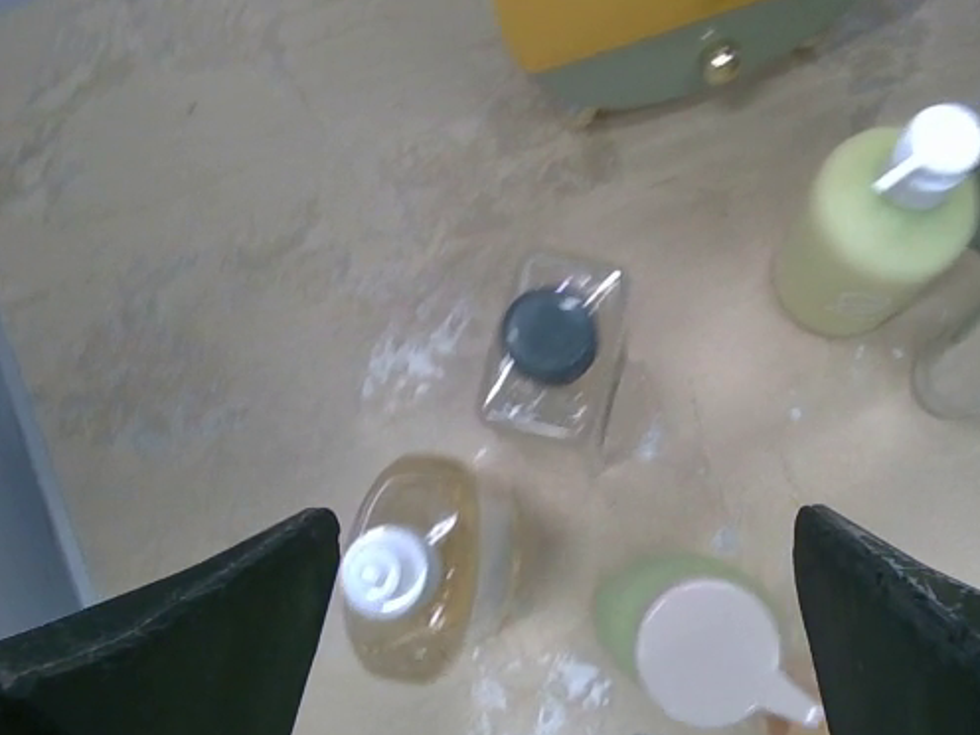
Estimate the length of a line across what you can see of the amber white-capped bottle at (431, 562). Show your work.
True size ≈ 8.5 cm
Edges: (400, 680), (458, 462)
Size in the image = √((458 − 400)² + (680 − 462)²) = 226 px
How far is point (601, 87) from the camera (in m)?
0.421
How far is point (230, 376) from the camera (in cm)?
46.0
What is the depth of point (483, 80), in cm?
49.2
